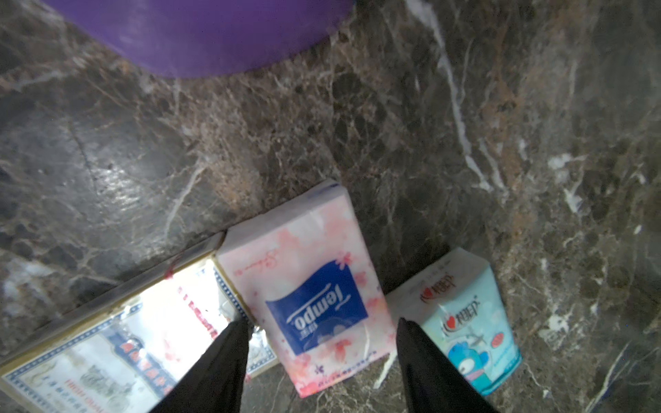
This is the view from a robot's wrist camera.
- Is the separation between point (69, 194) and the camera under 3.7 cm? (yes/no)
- no
